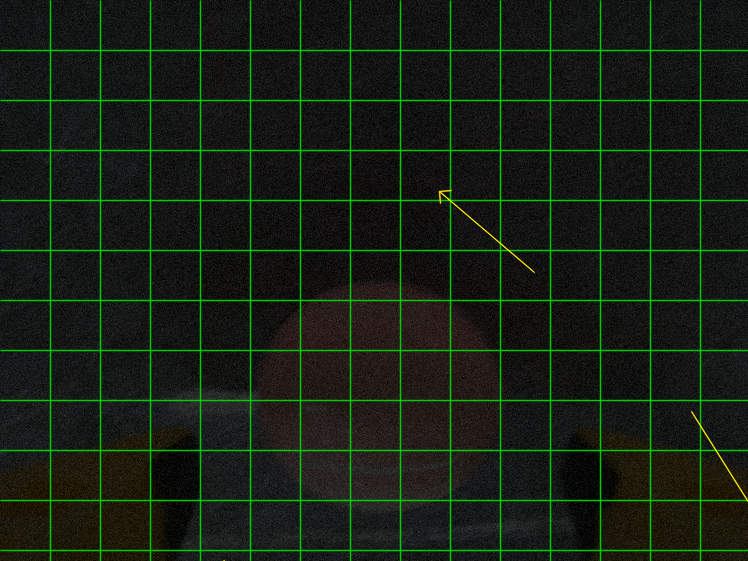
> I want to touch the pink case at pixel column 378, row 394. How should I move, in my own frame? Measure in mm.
left by 0 mm, up by 16 mm and back by 2 mm
